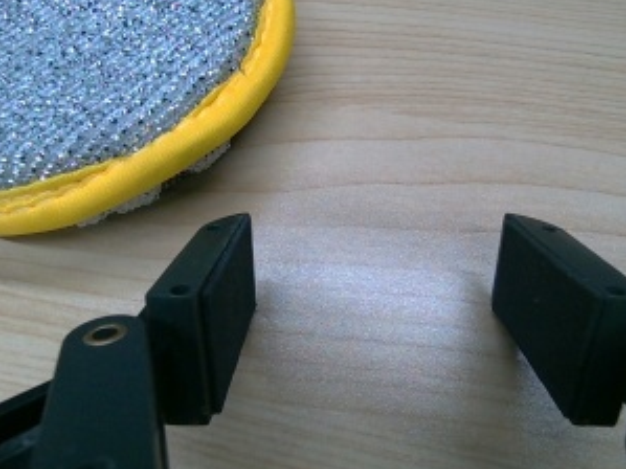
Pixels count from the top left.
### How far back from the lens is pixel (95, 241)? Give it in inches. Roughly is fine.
I'd estimate 5 inches.

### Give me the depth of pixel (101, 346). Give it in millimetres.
That's 62 millimetres.

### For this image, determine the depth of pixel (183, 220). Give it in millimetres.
Around 122 millimetres.

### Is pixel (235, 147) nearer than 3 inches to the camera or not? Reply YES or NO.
NO.

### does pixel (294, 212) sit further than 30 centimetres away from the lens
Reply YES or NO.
NO.

